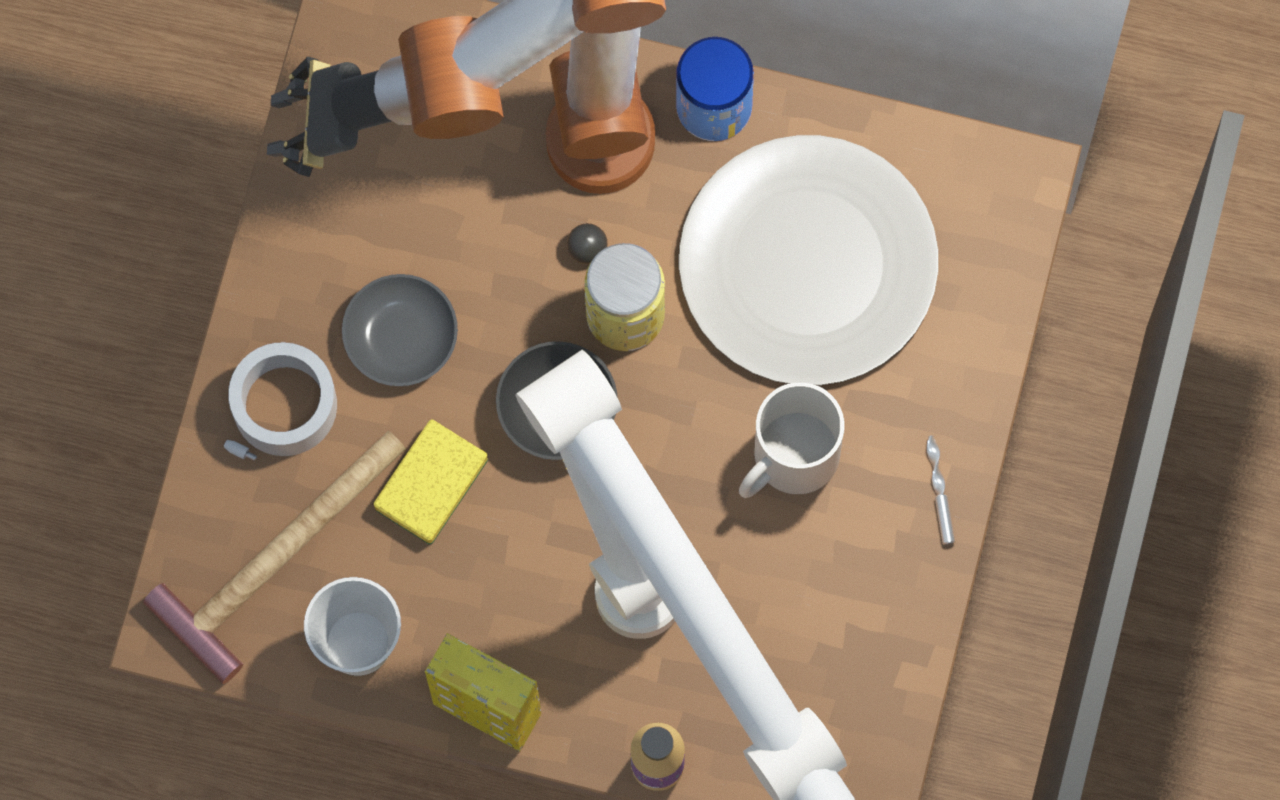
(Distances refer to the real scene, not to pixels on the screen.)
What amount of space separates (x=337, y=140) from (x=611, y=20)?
0.32 metres

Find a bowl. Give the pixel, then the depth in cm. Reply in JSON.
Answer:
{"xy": [399, 329], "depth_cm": 487.8}

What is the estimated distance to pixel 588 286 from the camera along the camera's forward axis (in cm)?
475.4

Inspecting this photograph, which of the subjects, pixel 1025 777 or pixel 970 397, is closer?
pixel 970 397

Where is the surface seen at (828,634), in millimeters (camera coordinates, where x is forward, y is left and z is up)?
(4808, -179, -223)

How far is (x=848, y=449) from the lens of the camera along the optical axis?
4.85 m

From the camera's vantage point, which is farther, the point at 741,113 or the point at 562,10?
the point at 741,113

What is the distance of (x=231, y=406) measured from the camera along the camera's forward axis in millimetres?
4816

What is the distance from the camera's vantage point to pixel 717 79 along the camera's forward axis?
15.831 ft

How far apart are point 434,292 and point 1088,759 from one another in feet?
2.60

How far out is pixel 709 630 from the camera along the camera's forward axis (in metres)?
4.47

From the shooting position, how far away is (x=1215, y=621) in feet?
17.89

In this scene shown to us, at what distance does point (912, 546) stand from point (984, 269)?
28.4cm

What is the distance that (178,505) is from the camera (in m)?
4.84

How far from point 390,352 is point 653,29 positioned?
0.61 metres

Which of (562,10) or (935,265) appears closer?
(562,10)

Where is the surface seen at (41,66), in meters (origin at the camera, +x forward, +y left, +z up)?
(5.610, 0.664, 0.370)

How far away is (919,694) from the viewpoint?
15.727 feet
